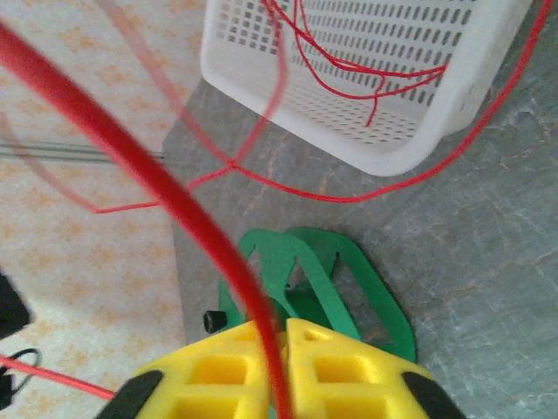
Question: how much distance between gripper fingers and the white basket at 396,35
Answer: The gap is 30.8 cm.

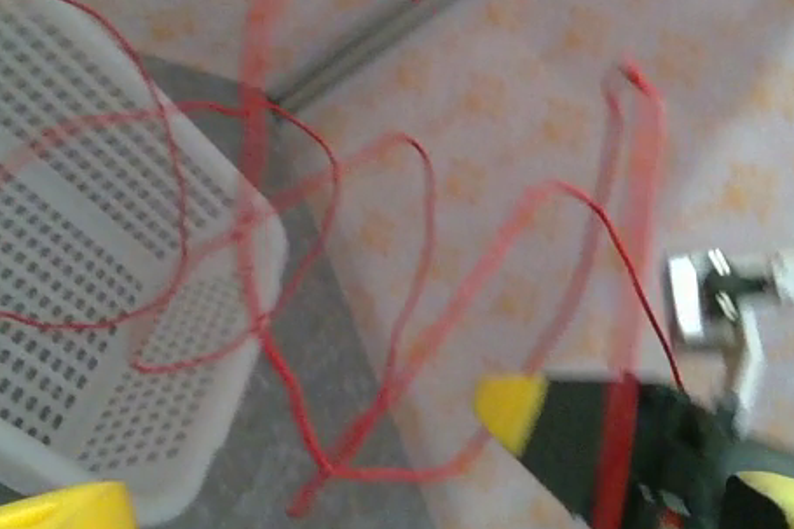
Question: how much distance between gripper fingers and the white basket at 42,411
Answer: The gap is 40.2 cm.

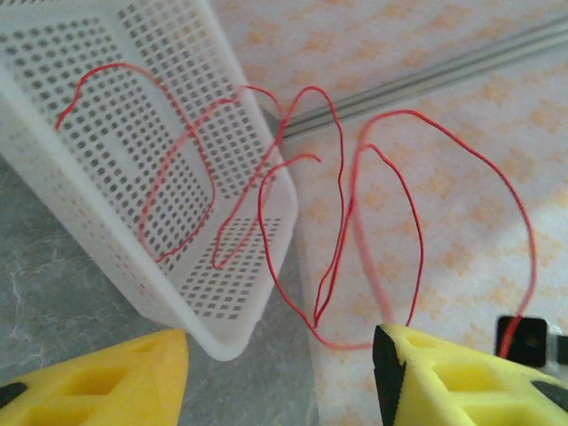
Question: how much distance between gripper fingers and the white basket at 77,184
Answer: The gap is 16.6 cm.

